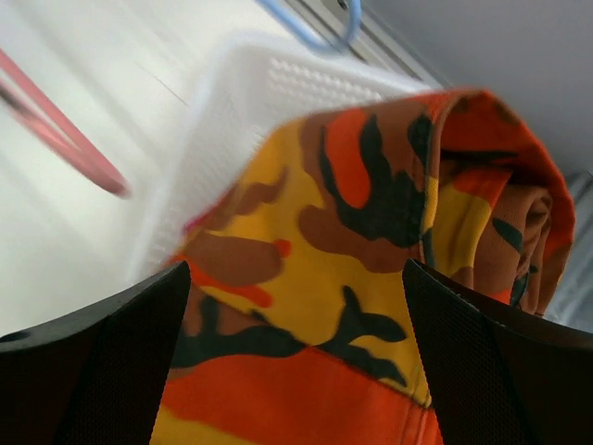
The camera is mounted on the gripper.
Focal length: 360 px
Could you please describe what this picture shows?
Two dark gripper fingers are positioned over camouflage-patterned fabric in orange, yellow, brown and dark green, with a white container behind it and blurry blue and red items nearby.
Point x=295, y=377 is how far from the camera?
21.3 cm
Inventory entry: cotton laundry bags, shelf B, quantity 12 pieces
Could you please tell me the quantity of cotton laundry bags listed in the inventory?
12 pieces
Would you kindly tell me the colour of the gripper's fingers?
The gripper's fingers are black.
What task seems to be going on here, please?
The gripper seems to be handling a piece of patterned fabric at a white container.
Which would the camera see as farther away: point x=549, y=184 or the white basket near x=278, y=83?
The white basket near x=278, y=83
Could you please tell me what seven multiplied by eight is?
Seven multiplied by eight is 56.
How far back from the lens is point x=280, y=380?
21.4 cm
